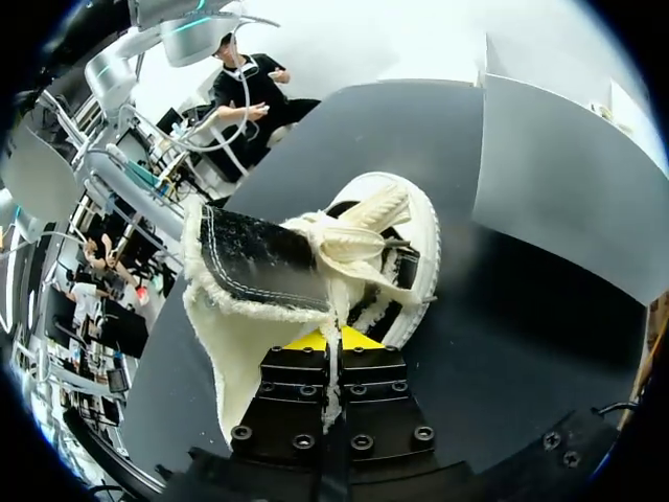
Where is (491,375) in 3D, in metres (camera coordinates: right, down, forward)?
(0.117, 0.096, 0.114)

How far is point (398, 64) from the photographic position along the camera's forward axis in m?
0.85

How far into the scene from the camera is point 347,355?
86 millimetres

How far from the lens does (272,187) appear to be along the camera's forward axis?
336 mm

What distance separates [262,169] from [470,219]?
359 mm

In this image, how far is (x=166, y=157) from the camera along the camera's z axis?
236.9 cm

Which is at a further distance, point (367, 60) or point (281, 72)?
point (281, 72)

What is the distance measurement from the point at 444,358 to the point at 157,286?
261.1 centimetres

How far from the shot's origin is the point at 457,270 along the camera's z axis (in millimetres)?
168

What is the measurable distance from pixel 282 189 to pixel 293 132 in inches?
7.74

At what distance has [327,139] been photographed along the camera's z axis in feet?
1.15

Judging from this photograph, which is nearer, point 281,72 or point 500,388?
point 500,388

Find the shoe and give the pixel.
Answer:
[404, 236]

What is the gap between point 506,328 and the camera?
127 mm

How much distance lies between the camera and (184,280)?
0.32 meters

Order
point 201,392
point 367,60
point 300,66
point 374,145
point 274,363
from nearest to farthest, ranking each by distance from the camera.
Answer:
point 274,363
point 201,392
point 374,145
point 367,60
point 300,66

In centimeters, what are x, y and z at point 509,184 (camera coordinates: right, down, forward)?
(12.8, -4.7, 12.0)

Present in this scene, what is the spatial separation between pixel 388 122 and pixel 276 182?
208mm
